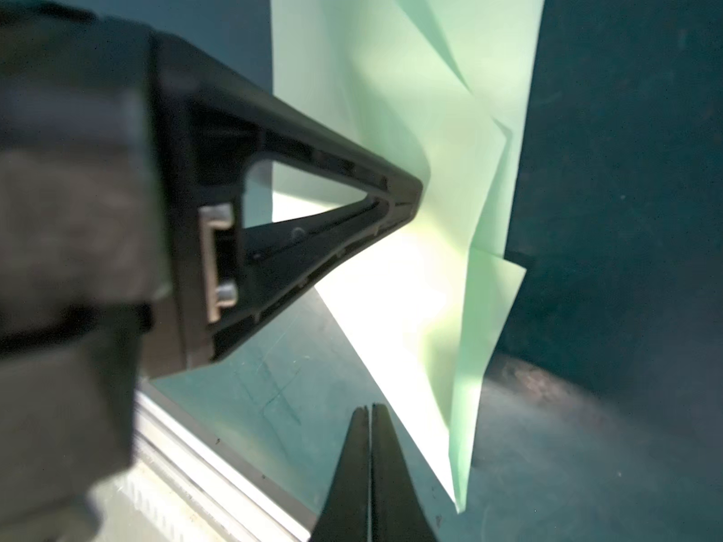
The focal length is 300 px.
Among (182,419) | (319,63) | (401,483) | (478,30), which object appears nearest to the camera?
(401,483)

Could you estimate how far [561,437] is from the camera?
11.1 cm

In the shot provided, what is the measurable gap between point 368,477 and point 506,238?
0.08 m

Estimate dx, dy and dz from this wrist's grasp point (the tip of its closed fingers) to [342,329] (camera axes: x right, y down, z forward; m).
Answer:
(-0.008, -0.020, 0.043)

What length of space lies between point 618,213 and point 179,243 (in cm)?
11.2

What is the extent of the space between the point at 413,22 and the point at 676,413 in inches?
5.51

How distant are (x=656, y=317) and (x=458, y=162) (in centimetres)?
7.2

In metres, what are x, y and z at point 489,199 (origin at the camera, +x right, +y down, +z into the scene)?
(0.042, -0.022, 0.099)

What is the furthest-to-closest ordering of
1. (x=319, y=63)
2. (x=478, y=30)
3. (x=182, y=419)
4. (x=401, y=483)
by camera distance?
1. (x=182, y=419)
2. (x=319, y=63)
3. (x=478, y=30)
4. (x=401, y=483)

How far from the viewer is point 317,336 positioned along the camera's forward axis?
0.485 ft

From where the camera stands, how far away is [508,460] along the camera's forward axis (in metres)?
0.12

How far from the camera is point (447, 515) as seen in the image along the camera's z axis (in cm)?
14.2

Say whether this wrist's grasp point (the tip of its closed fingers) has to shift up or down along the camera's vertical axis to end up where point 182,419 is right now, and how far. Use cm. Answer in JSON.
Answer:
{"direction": "down", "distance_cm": 5.4}

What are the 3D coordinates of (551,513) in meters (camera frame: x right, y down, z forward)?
(0.072, 0.085, 0.120)

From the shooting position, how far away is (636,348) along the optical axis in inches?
3.68

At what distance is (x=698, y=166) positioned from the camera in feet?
0.25

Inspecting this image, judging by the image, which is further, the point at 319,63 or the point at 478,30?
the point at 319,63

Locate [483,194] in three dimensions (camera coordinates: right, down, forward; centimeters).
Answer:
(4.1, -2.4, 10.0)

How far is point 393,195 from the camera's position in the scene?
3.81 inches

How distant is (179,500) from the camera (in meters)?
0.25

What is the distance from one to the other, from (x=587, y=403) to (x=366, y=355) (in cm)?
8.1

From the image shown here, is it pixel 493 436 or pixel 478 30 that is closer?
pixel 478 30

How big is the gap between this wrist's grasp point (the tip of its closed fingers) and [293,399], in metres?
0.08

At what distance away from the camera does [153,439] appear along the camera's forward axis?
0.25m

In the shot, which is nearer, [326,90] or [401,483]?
[401,483]

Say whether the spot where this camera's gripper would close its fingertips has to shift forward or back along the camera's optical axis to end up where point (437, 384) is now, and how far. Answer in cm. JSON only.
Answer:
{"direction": "forward", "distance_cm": 2.9}

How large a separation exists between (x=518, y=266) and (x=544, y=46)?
61 mm
